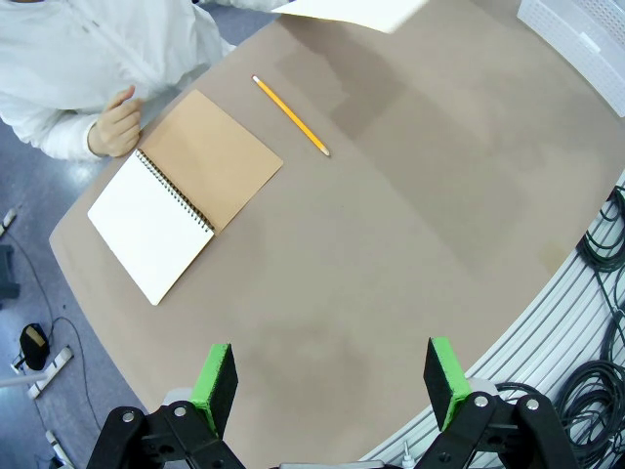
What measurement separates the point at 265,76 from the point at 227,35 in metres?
1.352

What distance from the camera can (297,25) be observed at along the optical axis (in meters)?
0.513

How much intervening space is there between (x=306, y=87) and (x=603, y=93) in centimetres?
52.5

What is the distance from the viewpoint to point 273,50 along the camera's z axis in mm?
511

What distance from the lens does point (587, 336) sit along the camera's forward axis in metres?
0.517

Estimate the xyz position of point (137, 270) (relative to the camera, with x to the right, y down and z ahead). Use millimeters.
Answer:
(-261, 46, 483)

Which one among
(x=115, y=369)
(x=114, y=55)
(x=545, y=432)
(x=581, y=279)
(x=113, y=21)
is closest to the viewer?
(x=545, y=432)

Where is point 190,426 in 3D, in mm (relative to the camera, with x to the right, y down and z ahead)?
(-35, 54, 88)

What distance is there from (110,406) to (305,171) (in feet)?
5.093

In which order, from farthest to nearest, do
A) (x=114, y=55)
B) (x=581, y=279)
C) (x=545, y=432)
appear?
(x=581, y=279)
(x=114, y=55)
(x=545, y=432)

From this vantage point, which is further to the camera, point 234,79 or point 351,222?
point 234,79

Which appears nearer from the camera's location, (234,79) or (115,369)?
(234,79)

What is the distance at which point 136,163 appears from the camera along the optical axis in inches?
19.91

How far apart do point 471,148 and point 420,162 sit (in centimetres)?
8.1

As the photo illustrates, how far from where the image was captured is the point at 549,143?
440 millimetres

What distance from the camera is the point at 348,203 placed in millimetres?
464

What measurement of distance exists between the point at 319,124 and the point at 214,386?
43.0cm

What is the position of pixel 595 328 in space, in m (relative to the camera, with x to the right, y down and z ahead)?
(0.552, 0.174, 0.516)

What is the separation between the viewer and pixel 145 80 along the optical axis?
505 mm

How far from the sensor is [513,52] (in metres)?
0.464

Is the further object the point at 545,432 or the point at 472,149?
the point at 472,149

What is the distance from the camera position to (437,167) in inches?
17.94

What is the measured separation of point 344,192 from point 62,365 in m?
1.739
